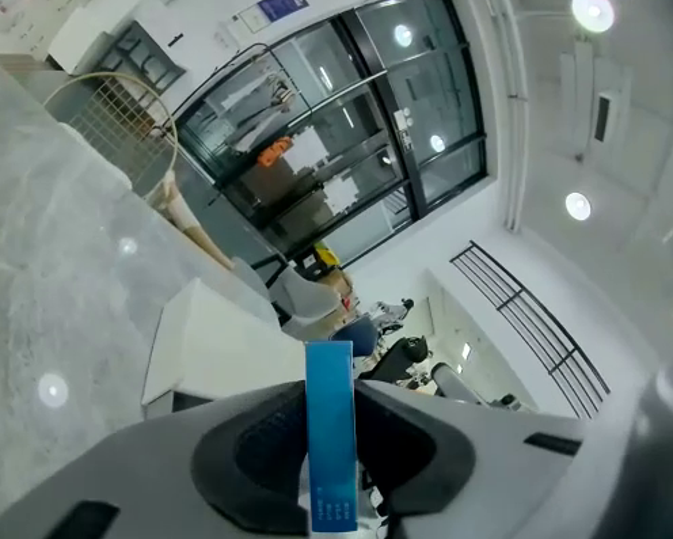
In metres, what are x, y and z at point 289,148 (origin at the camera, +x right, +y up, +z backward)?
(-0.595, 1.582, -2.434)

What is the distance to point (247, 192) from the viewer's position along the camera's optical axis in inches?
102.53

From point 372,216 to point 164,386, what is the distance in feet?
11.939

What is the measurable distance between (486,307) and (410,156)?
10.083 feet

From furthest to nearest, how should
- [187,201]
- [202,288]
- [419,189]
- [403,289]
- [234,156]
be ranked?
1. [403,289]
2. [419,189]
3. [234,156]
4. [187,201]
5. [202,288]

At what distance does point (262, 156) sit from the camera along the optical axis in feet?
6.469

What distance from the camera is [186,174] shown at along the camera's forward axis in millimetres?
1870

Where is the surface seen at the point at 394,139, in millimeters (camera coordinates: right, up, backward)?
(859, 1937, -2731)

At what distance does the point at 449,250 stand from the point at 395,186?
2131mm

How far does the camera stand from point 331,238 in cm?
355.4

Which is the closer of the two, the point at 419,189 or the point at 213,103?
the point at 213,103

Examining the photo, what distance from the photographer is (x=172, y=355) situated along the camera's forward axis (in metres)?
0.170

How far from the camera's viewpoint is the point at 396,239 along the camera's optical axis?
12.422 ft

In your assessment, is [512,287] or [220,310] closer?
[220,310]

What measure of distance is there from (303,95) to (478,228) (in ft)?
14.260

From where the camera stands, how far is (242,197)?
8.603ft

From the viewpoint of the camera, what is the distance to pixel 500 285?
3573 millimetres
